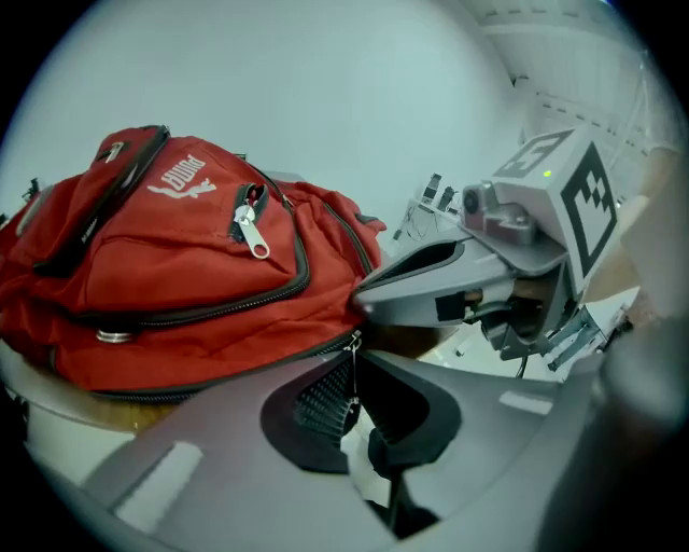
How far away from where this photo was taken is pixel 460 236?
0.107m

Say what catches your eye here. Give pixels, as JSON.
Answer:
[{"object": "dark zipper track", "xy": [157, 397]}]

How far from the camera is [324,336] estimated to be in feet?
0.358

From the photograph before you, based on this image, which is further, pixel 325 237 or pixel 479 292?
pixel 325 237

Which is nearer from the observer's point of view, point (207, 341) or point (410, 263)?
point (207, 341)

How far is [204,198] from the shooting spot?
3.60 inches

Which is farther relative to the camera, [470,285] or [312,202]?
[312,202]

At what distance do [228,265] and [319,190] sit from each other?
24.2 cm

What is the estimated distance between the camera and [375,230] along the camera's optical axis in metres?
0.258

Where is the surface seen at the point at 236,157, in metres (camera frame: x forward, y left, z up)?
(0.169, 0.151, 0.162)

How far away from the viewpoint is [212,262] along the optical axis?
0.084 meters

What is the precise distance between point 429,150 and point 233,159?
139.2 cm

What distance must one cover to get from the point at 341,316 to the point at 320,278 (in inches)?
1.77

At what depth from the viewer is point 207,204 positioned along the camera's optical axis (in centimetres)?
9.2

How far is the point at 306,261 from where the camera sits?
16.2 centimetres

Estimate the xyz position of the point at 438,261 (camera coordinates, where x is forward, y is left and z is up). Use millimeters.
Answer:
(123, -76, 12)

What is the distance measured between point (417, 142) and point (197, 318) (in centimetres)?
141.5

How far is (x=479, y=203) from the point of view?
8.9 cm
